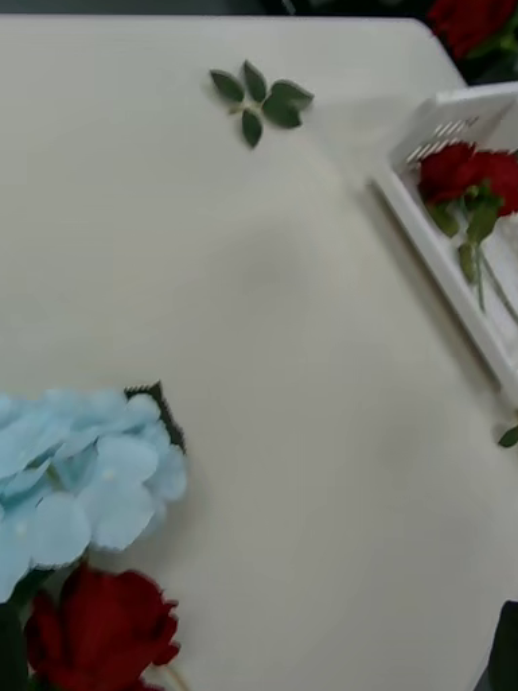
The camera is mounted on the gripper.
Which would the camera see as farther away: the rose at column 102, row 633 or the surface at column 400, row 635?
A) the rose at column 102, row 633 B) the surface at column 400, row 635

B

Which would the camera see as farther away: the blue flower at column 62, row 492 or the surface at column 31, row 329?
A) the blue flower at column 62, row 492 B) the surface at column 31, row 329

B

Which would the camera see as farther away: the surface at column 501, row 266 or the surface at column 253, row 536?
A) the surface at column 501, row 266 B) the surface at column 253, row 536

A

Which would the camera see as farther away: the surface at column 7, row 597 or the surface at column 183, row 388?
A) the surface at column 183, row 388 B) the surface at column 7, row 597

A

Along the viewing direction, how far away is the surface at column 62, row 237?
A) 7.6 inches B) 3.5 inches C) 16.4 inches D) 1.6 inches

C

